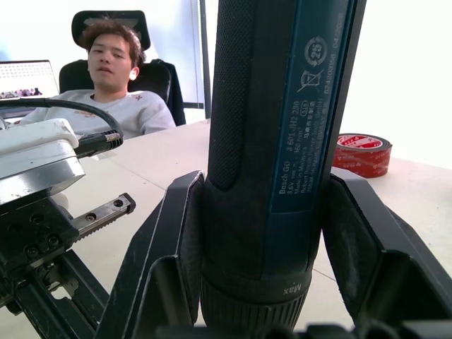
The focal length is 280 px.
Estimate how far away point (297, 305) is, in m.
0.09
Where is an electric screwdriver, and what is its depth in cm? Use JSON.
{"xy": [283, 68], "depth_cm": 6.1}
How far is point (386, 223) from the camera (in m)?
0.06
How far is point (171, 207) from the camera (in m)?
0.07
